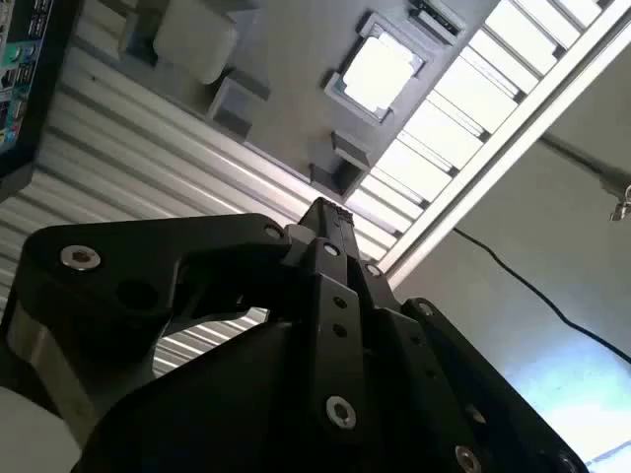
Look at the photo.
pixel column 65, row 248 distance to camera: 3 in
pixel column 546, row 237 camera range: 53 in
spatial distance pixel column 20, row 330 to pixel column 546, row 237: 61 in
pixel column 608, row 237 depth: 53 in
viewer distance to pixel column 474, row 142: 13 in
